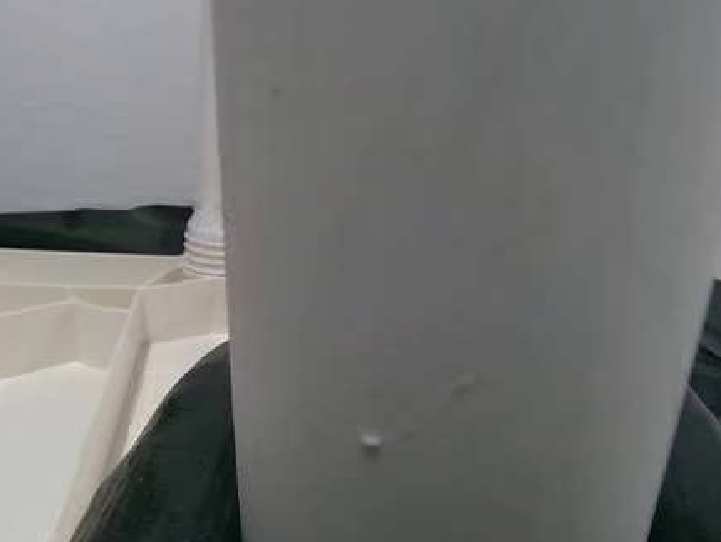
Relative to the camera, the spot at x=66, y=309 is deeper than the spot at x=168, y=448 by 10.7 inches.
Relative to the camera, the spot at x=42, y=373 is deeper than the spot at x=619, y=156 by 10.7 inches.
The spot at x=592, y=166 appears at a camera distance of 2.1 inches.
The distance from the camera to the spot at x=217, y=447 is 2.5 inches.
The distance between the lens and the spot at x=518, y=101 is 2.0 inches.
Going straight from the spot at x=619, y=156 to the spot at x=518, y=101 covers 0.4 inches.
